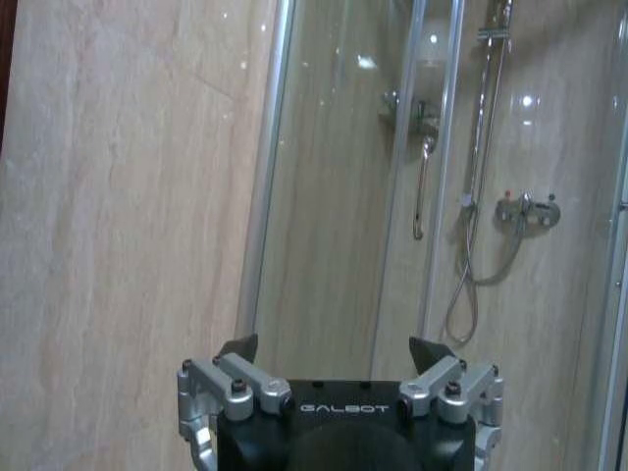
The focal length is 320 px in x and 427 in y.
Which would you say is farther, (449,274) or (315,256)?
(449,274)

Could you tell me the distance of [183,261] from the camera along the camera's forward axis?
730mm

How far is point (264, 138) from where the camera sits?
33.94 inches

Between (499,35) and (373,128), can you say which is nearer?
(373,128)

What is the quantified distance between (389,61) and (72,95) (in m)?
0.592

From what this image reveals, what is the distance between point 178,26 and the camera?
0.675 meters

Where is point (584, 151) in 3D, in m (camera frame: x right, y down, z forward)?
(0.963, -0.238, 1.149)

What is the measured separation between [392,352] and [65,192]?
652 millimetres

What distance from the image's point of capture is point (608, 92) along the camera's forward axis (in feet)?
3.686

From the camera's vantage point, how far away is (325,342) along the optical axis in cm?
70.6

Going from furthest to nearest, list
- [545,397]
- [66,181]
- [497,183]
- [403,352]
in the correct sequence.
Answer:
[497,183]
[545,397]
[403,352]
[66,181]

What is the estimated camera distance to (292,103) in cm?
85.8

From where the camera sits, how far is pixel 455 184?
4.420 feet

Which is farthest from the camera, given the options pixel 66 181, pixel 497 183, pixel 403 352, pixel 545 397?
pixel 497 183

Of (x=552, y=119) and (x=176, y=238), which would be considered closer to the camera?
(x=176, y=238)

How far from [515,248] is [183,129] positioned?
1192 mm

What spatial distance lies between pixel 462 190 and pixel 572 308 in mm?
494

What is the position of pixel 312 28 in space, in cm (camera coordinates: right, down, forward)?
(-0.8, -41.9, 85.2)

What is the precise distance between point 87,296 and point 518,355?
1.335 m

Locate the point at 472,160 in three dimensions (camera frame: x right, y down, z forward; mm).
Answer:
(652, -249, 1338)

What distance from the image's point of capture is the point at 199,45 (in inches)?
28.19

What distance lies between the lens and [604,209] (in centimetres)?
110.1

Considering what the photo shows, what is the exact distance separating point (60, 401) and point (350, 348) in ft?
1.784
